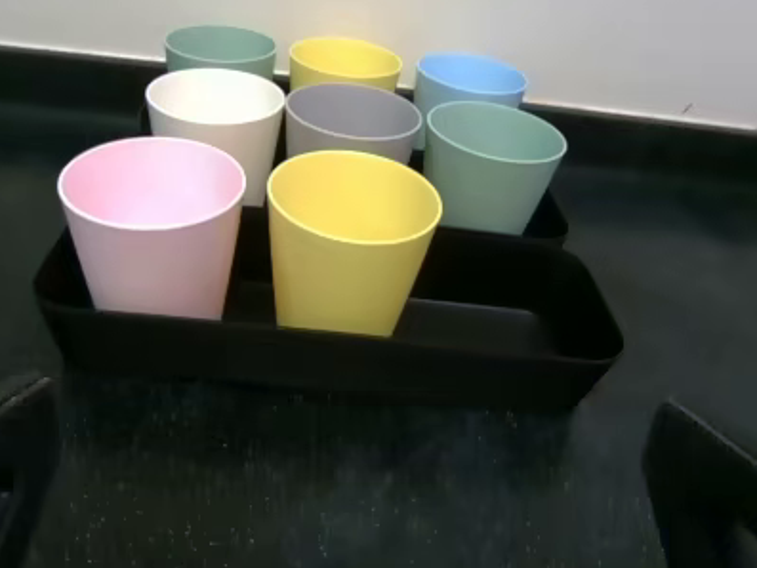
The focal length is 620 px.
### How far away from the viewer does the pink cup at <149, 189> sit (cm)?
Depth: 29.3 centimeters.

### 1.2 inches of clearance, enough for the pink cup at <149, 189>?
no

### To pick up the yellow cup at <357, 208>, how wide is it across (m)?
Just about 0.066 meters.

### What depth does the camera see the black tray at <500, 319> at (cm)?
34.6 centimeters or so.

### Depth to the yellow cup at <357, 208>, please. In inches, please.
Looks like 12.0 inches.

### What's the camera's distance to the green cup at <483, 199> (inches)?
It's 13.5 inches away.

